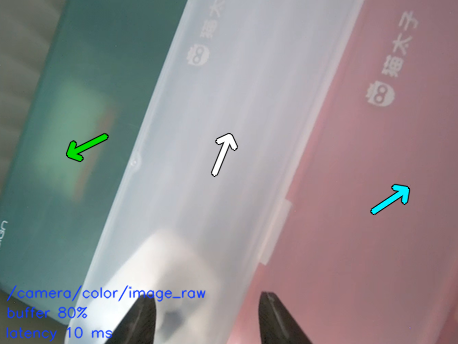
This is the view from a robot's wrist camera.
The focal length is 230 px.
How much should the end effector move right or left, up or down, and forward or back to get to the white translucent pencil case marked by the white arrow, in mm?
right 7, then up 55, then forward 49
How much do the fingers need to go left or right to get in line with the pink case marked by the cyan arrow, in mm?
right 84
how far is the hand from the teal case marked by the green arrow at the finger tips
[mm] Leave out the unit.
109
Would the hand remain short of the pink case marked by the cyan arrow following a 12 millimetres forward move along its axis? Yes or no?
Yes
